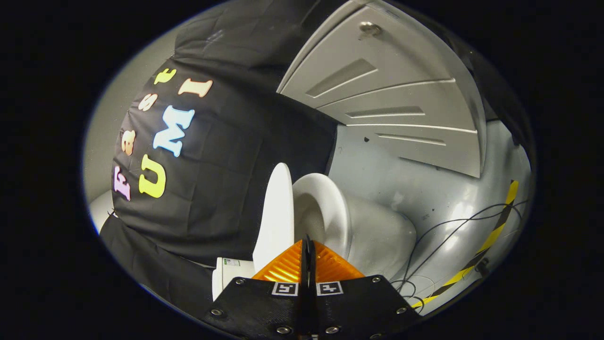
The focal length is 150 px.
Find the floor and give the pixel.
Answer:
(448, 198)

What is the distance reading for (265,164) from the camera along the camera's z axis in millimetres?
1038

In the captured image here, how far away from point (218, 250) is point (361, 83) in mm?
1330

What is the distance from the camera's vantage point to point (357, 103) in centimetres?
27.3

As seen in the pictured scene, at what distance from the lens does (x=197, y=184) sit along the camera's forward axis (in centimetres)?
85.5

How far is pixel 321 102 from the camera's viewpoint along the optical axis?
0.344 meters

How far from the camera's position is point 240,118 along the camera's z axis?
0.937 meters

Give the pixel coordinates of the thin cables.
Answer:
(453,226)

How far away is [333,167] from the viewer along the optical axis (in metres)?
1.192

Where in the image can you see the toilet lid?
[273,217]

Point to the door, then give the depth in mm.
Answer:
(391, 94), 181 mm

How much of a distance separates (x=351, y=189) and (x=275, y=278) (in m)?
0.919

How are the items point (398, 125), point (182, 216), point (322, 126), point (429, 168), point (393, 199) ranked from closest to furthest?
point (398, 125)
point (429, 168)
point (393, 199)
point (182, 216)
point (322, 126)

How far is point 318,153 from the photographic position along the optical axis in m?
1.197

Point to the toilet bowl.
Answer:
[377,236]

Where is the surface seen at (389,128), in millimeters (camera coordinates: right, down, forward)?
(194, -132, 320)

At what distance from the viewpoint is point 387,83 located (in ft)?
0.514

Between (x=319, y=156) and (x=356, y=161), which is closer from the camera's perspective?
(x=356, y=161)

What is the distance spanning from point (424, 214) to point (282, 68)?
1.224 meters

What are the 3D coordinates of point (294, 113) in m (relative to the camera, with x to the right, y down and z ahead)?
(-0.110, -0.553, 1.089)

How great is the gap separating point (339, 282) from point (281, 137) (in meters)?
1.093

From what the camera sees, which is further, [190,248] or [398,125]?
[190,248]

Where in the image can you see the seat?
[325, 208]
